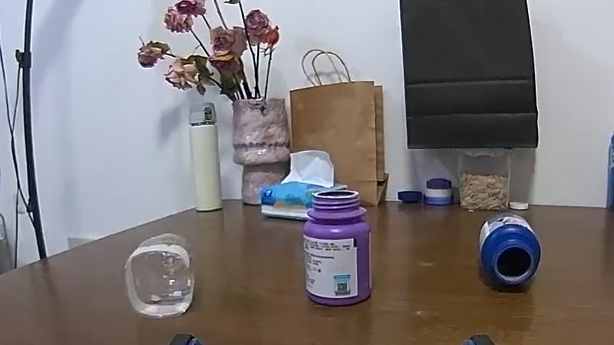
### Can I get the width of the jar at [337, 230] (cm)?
About 5.9 cm.

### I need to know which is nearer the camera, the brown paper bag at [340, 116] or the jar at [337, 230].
The jar.

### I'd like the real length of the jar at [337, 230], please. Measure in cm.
About 10.6 cm.

